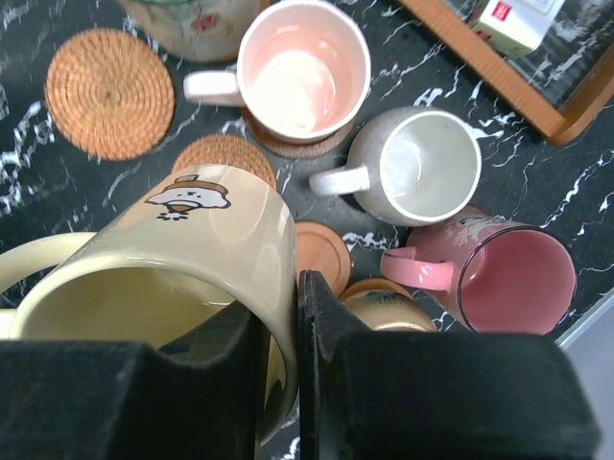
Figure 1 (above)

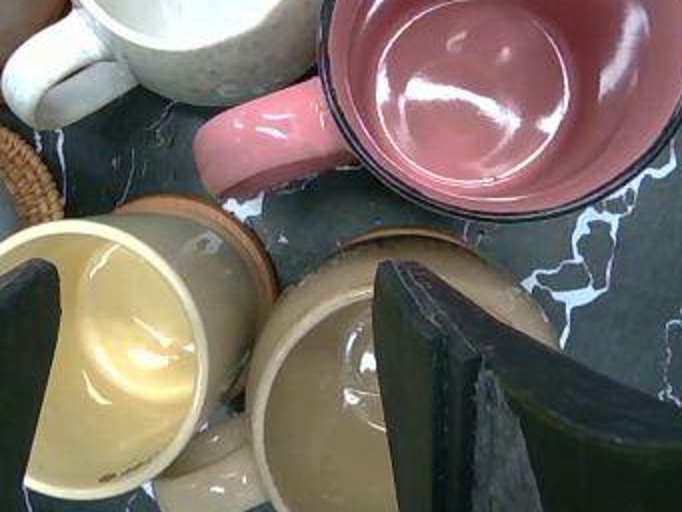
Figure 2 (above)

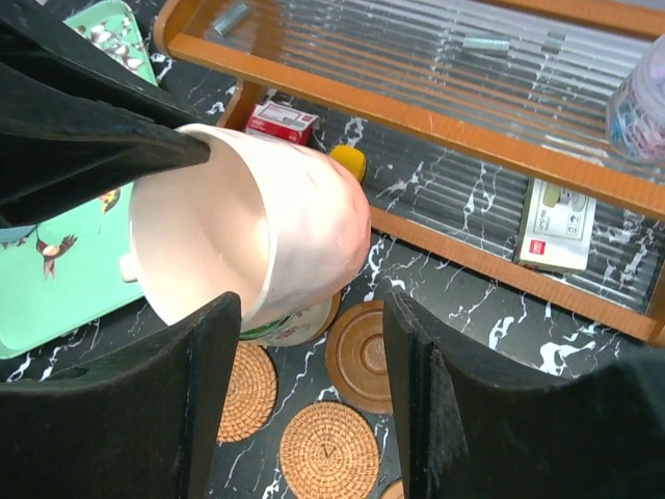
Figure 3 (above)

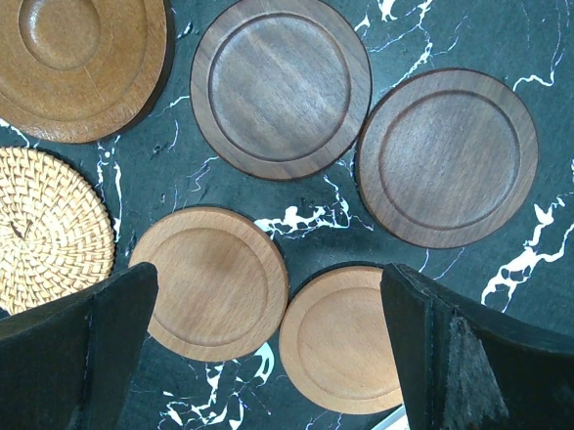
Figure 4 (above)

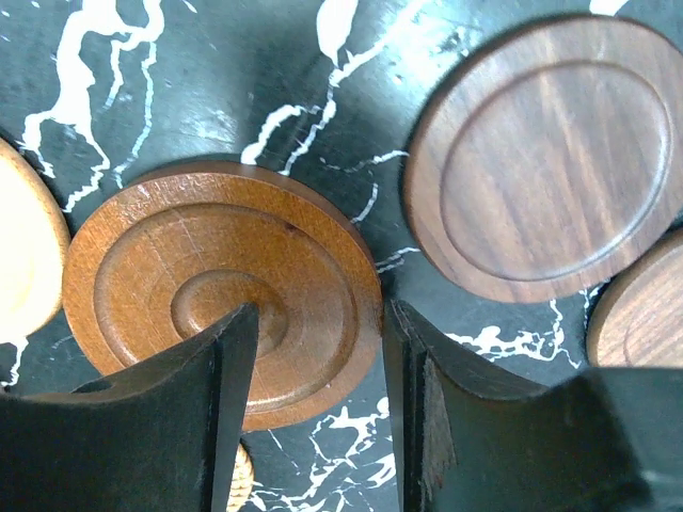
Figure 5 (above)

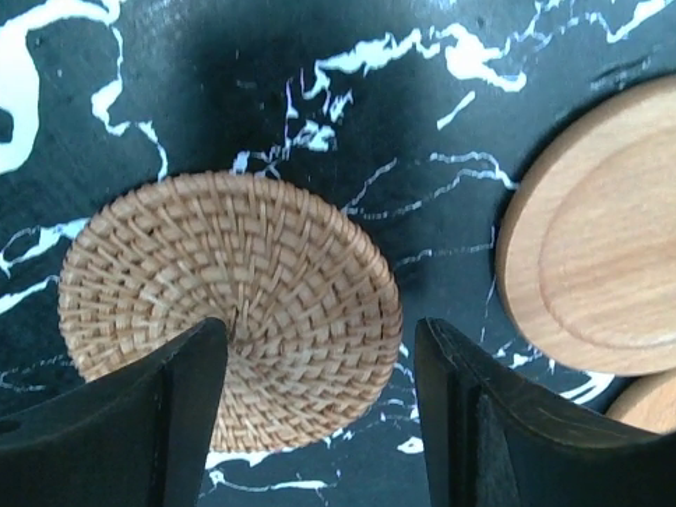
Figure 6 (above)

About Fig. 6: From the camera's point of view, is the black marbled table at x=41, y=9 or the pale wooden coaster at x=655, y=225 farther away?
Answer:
pale wooden coaster
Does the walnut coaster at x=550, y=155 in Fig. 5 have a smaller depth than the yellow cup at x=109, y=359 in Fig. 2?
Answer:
yes
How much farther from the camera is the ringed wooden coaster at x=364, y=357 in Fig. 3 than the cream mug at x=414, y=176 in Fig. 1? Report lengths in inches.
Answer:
2.3
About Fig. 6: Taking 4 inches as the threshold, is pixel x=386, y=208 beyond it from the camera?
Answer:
yes
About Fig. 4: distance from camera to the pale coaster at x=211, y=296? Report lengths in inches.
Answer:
8.4
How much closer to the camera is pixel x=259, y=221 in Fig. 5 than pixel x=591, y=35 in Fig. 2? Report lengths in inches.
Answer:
4.4
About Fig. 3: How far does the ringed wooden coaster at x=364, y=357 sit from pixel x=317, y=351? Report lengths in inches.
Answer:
2.0
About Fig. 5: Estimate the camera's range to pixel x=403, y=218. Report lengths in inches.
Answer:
5.5
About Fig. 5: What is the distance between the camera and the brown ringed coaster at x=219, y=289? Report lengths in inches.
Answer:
5.7
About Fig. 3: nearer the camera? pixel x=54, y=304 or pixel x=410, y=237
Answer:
pixel x=410, y=237
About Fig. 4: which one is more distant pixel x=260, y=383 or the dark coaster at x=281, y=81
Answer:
pixel x=260, y=383
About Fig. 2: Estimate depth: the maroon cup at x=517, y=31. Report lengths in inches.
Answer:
11.4
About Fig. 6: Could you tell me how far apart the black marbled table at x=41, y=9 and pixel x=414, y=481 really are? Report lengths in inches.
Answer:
7.2
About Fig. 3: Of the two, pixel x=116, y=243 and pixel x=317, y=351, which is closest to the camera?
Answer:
pixel x=317, y=351
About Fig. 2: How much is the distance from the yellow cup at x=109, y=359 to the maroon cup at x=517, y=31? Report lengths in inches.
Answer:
7.9
